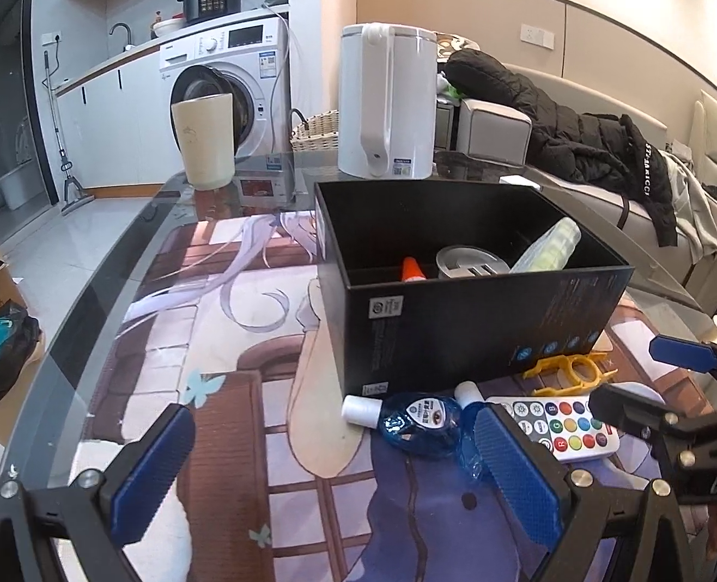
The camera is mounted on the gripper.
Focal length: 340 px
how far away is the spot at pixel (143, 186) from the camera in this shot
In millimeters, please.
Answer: ~1567 mm
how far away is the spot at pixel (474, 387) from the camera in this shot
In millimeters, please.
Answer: ~157 mm
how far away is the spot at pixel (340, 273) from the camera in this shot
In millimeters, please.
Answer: ~124 mm
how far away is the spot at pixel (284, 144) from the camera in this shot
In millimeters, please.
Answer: ~1187 mm
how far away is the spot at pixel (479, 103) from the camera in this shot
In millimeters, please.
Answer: ~906 mm
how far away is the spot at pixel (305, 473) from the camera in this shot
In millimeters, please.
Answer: ~130 mm
